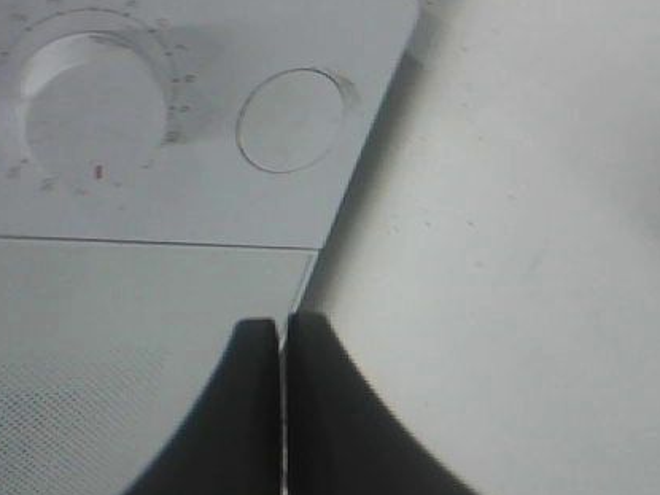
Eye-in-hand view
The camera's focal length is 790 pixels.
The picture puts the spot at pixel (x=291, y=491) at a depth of 10.5 cm.
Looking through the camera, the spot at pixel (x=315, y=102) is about 23.9 cm away.
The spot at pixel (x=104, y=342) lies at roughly 25.8 cm from the camera.
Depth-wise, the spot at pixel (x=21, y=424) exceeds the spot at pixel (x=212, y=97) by 3.8 cm.
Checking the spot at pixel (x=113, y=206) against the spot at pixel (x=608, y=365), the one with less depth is the spot at pixel (x=608, y=365).
